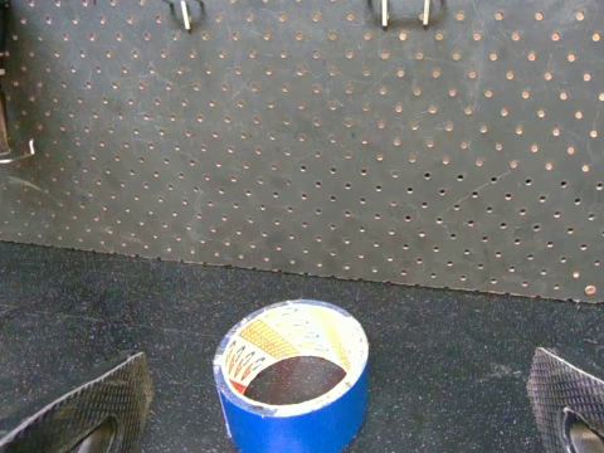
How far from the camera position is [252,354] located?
10.69 inches

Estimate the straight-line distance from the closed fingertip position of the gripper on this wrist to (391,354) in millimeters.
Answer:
218

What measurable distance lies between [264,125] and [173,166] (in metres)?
0.104

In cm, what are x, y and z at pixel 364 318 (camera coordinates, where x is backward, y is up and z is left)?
(-33.8, -7.7, -5.2)

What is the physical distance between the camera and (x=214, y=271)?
0.417 metres

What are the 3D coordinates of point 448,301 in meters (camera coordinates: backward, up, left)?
(-0.347, -0.065, -0.128)

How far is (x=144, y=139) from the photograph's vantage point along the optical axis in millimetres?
393

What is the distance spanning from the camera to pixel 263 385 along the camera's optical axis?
0.911 feet

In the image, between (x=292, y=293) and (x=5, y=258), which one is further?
(x=5, y=258)

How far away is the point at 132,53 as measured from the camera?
14.14 inches

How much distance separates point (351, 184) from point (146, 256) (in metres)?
0.240

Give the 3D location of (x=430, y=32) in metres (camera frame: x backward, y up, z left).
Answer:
(-0.285, 0.138, -0.092)

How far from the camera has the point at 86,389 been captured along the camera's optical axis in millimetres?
79

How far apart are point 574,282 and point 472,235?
0.316 feet

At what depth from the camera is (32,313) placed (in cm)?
36.3

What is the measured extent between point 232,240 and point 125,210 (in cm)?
11.7

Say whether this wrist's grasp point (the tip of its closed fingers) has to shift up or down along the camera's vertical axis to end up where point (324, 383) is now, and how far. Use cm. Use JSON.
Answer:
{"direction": "down", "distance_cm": 7.6}

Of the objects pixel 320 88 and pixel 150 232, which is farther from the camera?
pixel 150 232

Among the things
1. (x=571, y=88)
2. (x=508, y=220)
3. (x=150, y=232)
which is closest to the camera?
(x=571, y=88)

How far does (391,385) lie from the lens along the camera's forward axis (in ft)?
0.893

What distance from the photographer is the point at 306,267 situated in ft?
1.327

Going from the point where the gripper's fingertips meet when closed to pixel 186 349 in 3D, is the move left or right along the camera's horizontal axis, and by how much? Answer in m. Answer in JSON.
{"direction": "left", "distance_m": 0.096}

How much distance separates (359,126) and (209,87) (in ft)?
0.426

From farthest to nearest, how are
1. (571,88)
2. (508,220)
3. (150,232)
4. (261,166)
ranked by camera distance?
1. (150,232)
2. (261,166)
3. (508,220)
4. (571,88)

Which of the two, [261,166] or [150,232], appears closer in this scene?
[261,166]

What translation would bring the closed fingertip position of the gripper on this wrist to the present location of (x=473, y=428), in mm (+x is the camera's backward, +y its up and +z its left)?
(-140, -92, -94)

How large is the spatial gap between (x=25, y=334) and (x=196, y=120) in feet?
0.716
